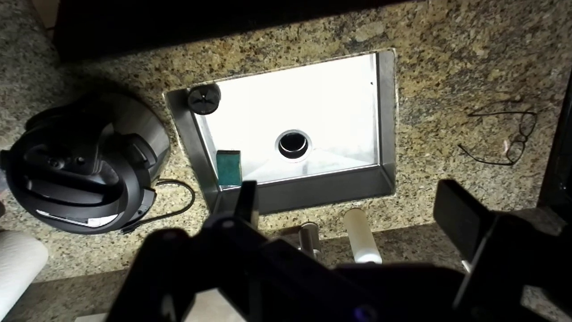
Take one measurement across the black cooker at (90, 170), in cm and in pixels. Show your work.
Physical size ≈ 24.3 cm
Edge pixels: (66, 104), (113, 230)
Size in the image = sqrt((113 - 66)^2 + (230 - 104)^2) = 134 px
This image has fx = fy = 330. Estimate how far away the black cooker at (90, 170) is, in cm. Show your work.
Distance = focal length * physical size / size in the image = 330 * 24.3 / 134 = 59.8 cm
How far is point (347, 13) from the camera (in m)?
0.695
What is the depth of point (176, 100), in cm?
81.2
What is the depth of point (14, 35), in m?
0.670
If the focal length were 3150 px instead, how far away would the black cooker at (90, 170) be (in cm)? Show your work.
Distance = focal length * physical size / size in the image = 3150 * 24.3 / 134 = 571.2 cm
